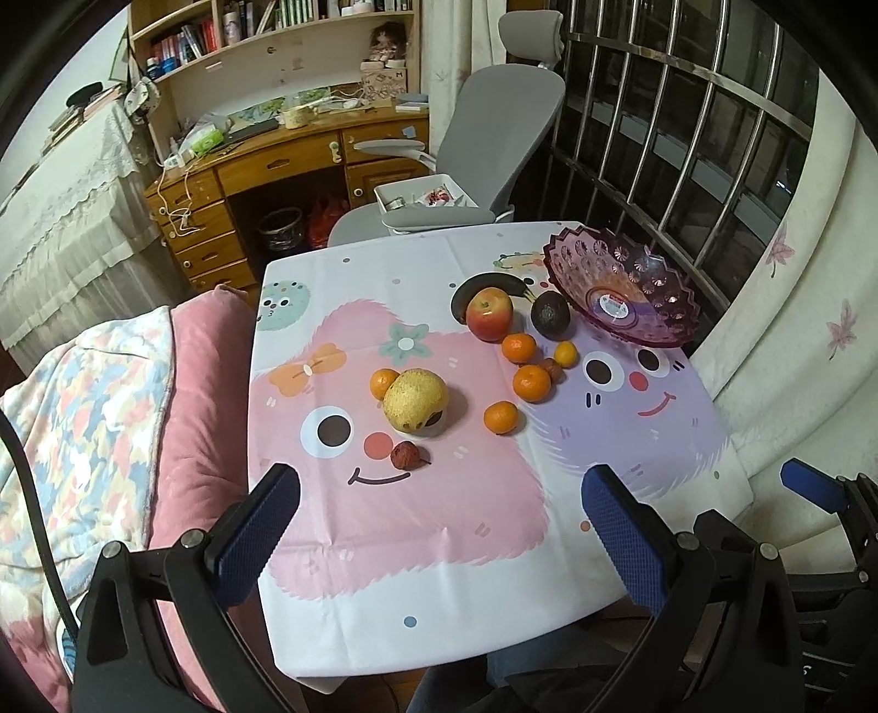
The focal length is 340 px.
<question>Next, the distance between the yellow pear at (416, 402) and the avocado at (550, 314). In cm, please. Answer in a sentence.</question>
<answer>The yellow pear at (416, 402) and the avocado at (550, 314) are 22.1 cm apart.</answer>
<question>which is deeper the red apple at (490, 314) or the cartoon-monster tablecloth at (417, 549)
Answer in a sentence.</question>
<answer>Out of the red apple at (490, 314) and the cartoon-monster tablecloth at (417, 549), the one further from the camera is the red apple.</answer>
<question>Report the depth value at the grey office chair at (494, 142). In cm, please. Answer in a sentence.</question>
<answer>From the viewpoint of this photo, the grey office chair at (494, 142) is 68.3 cm away.</answer>
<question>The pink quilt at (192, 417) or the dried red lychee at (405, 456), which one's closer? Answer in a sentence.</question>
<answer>Looking at the dried red lychee at (405, 456) and the pink quilt at (192, 417), the camera sits closer to the dried red lychee.</answer>
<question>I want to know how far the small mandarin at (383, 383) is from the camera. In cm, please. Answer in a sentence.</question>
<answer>From the viewpoint of this photo, the small mandarin at (383, 383) is 38.0 cm away.</answer>
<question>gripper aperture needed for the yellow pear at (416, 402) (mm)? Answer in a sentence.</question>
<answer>For the yellow pear at (416, 402), the width is 72 mm.</answer>
